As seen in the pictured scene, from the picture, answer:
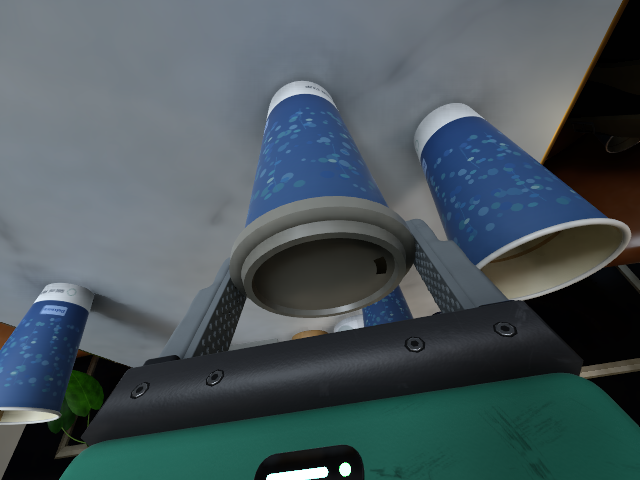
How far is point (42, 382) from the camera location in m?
0.32

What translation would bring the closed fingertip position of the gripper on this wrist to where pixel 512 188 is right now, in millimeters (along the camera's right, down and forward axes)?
(112, -38, 4)

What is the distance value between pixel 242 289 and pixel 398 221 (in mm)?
84

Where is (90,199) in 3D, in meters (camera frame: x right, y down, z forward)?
(-0.232, -0.041, 0.288)

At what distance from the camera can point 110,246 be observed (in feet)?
1.13

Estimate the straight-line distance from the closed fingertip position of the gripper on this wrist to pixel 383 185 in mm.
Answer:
179

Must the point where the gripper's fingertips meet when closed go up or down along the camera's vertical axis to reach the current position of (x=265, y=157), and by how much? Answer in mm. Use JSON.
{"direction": "up", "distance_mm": 55}

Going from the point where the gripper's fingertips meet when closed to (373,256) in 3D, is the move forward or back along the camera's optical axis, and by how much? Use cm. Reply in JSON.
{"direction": "back", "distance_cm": 3.3}

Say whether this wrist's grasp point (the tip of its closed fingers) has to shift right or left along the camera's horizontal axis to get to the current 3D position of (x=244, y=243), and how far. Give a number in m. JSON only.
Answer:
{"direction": "left", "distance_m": 0.034}

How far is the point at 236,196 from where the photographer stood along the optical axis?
1.001 feet

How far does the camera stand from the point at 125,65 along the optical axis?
0.20 meters

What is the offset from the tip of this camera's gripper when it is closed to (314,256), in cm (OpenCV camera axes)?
(-0.5, 0.0, -3.8)

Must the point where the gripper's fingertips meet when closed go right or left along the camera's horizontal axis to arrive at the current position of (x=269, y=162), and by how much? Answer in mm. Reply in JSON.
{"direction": "left", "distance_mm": 30}

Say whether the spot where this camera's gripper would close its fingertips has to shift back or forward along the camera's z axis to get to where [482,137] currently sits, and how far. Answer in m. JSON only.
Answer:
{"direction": "forward", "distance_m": 0.041}

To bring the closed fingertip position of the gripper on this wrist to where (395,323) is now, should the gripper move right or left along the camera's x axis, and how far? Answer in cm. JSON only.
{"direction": "right", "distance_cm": 1.8}

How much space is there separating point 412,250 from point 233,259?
3.28 inches

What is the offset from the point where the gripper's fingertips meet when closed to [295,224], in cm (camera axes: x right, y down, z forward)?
(-1.2, -1.4, -5.3)

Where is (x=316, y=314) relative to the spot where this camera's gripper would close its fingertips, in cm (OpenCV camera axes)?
(-0.4, 3.6, 0.4)

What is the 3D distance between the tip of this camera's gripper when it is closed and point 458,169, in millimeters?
118

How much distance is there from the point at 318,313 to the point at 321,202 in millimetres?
82
